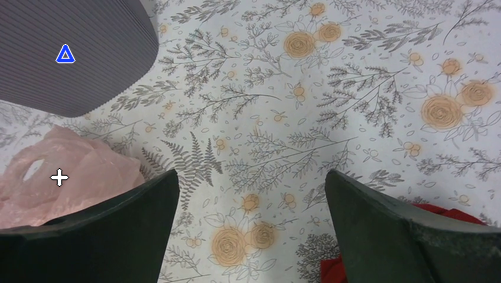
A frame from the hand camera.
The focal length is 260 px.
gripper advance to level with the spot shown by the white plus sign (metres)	0.057
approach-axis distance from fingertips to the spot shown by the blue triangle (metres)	0.164
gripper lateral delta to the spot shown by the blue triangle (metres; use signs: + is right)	-0.198
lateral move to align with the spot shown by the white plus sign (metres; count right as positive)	-0.196
